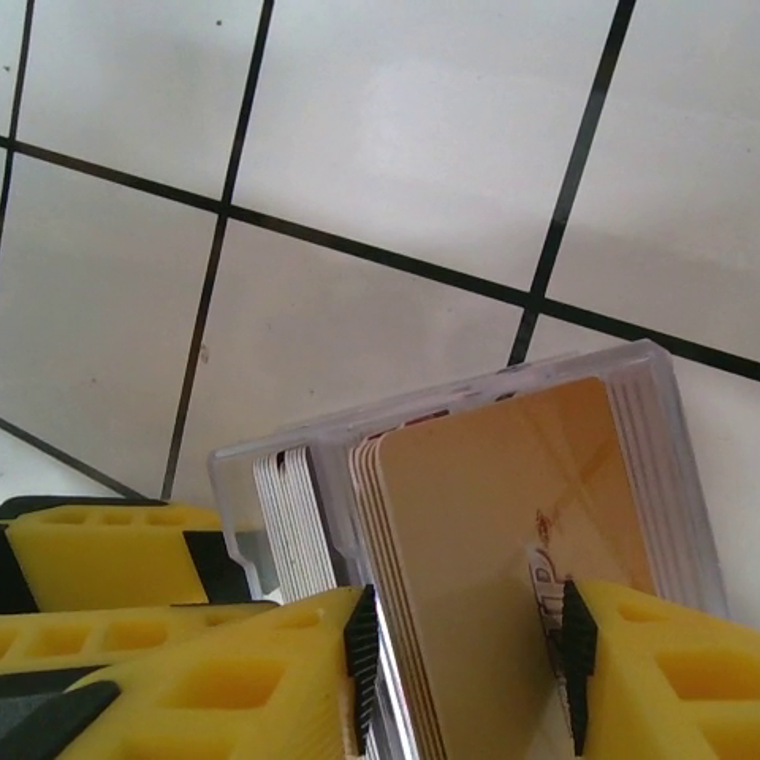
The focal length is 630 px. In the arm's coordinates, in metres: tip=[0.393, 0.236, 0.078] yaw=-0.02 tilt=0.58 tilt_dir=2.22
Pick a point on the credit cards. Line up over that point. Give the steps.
Credit cards: at (504, 505)
Spot straight below the gripper: (467, 617)
Error right in the picture ≈ 0.005 m
Error up in the picture ≈ 0.016 m
Picture right, in the arm's axes = (cos(yaw), sin(yaw)) = (cos(-0.02), sin(-0.02)) = (1.000, -0.020)
Picture up, in the arm's axes = (-sin(yaw), cos(yaw)) = (0.020, 1.000)
Move = error right * picture right + error up * picture up = 0.005 * (1.000, -0.020) + 0.016 * (0.020, 1.000) = (0.005, 0.016) m
New position = tip + move = (0.393, 0.236) + (0.005, 0.016) = (0.398, 0.252) m
Length of the move = sqrt(0.005^2 + 0.016^2) = 0.017 m
Lined up to begin with (within 0.02 m)? 0.017 < 0.02, so yes
